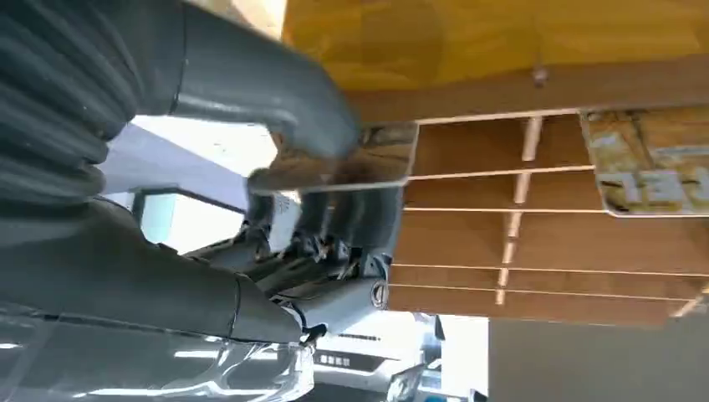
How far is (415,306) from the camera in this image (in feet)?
0.840

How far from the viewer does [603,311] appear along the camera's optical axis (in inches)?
9.06

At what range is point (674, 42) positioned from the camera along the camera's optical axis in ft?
0.404

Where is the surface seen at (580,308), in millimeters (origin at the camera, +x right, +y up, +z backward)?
(147, -68, -234)

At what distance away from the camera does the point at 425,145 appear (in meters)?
0.158

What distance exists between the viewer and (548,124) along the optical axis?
149 mm

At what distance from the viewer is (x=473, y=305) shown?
247 mm

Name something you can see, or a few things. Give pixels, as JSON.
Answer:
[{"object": "card", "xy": [351, 163]}]

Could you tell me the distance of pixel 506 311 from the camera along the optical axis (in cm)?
24.3

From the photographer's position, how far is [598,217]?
200 mm

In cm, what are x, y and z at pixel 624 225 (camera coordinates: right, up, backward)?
(14.7, -1.2, -19.6)
